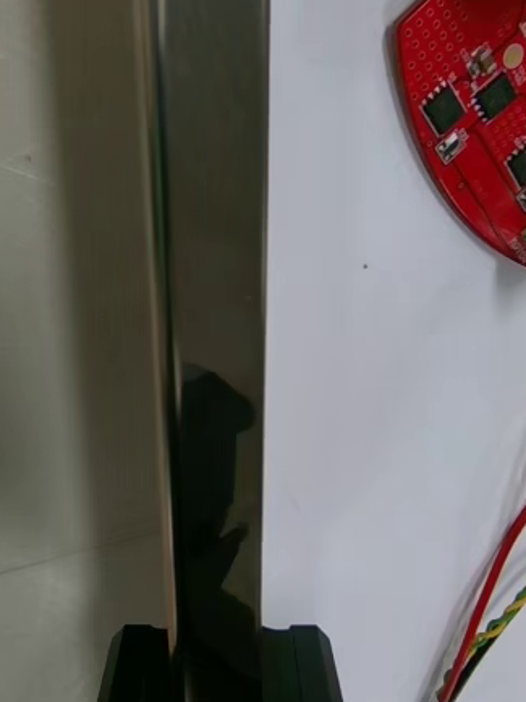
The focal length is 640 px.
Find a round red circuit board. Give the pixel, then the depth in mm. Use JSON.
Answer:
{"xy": [510, 91], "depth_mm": 102}

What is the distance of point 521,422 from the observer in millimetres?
141

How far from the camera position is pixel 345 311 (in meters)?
0.11

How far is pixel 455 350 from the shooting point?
0.417 ft

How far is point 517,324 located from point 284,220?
0.187ft

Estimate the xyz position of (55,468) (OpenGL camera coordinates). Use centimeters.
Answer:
(-3.4, -1.9, -10.2)

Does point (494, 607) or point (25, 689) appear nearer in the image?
point (25, 689)

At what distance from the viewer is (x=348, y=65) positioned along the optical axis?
0.10 meters

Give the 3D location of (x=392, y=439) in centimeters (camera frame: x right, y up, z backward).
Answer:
(2.5, -1.7, -12.9)

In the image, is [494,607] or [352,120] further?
[494,607]

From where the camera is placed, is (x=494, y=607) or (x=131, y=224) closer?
(x=131, y=224)

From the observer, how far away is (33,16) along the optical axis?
0.08 m

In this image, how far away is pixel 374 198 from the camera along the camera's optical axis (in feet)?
0.35

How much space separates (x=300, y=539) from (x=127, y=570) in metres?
0.04

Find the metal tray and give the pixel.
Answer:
[212,143]

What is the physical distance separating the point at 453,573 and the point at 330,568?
0.03 m

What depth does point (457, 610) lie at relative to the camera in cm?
15.7

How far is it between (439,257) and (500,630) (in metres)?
0.09

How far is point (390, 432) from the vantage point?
12.8cm
